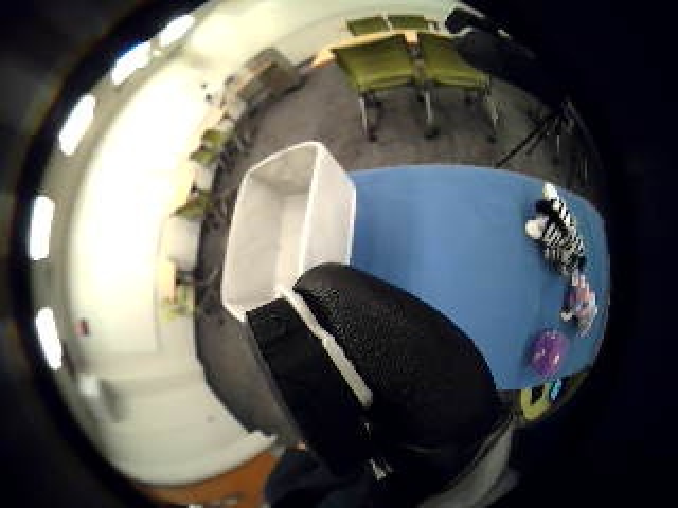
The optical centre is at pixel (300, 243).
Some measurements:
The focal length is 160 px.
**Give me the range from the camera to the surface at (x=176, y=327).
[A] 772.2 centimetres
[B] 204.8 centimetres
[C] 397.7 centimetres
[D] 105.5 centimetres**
B

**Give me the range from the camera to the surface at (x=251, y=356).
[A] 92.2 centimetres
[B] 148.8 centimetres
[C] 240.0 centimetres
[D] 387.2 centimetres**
B

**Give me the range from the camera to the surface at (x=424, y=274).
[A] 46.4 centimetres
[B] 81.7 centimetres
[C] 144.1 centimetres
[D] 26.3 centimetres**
D

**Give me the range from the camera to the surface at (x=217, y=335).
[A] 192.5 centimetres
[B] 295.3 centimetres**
A

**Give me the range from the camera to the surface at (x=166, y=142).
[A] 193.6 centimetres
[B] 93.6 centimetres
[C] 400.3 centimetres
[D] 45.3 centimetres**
A

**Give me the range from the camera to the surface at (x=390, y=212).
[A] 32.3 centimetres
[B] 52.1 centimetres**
A

